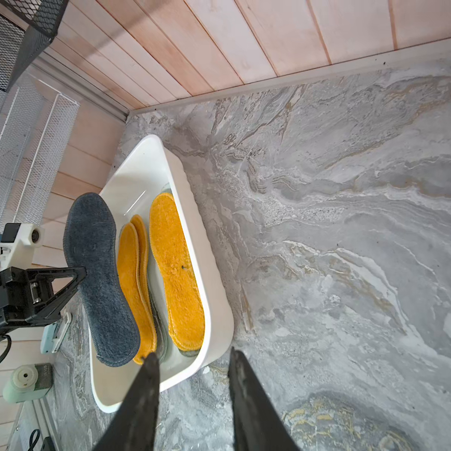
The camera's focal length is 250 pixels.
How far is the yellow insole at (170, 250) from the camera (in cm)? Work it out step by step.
True size: about 23.3 cm
Opposite edges: (159, 194), (192, 350)
Size in pixels = sqrt((192 - 159)^2 + (350 - 194)^2) = 159 px
Distance = focal length * true size / size in pixels = 250 * 23.3 / 159 = 36.6 cm
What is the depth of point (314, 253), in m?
0.270
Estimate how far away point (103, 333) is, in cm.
33.2
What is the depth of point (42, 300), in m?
0.328
